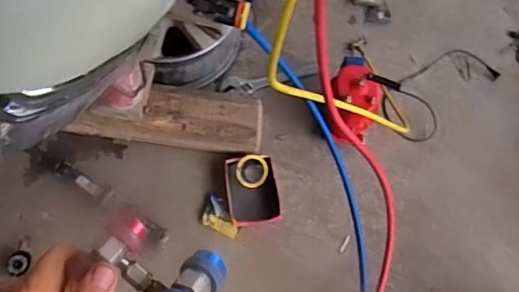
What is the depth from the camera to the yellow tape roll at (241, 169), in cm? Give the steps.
Edge pixels: (251, 154), (251, 188)
Actual size across the line of sight ≈ 10.5 cm
Apparent size = 188 − 154 = 34 px
Focal length ≈ 490 px
Depth = focal length × actual size / apparent size = 490 × 10.5 / 34 = 151.3 cm
